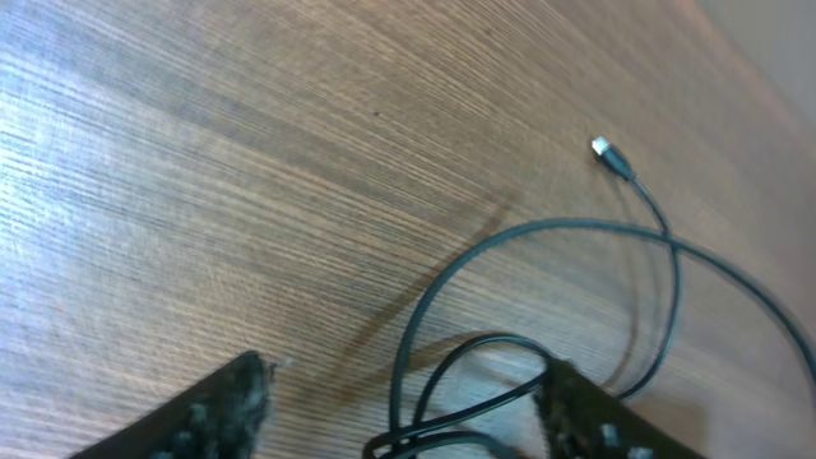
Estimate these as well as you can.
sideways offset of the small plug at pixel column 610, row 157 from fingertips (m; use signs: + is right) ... +0.11
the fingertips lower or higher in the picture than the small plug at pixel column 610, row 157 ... lower
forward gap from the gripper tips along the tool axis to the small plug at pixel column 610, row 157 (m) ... 0.15
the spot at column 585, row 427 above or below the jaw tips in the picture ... below
